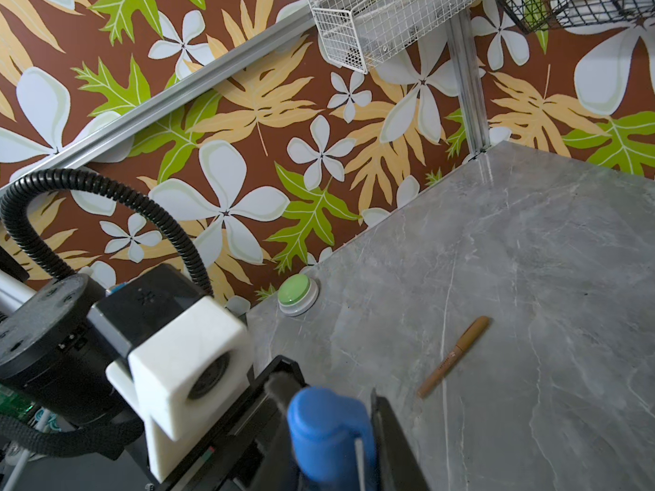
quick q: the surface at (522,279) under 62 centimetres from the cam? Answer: Yes
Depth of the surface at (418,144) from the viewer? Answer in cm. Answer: 75.1 centimetres
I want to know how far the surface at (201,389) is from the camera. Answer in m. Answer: 0.106 metres
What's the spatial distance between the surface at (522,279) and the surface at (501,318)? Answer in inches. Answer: 2.8 inches
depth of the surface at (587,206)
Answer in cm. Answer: 49.8 centimetres
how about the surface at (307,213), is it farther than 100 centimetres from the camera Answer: No
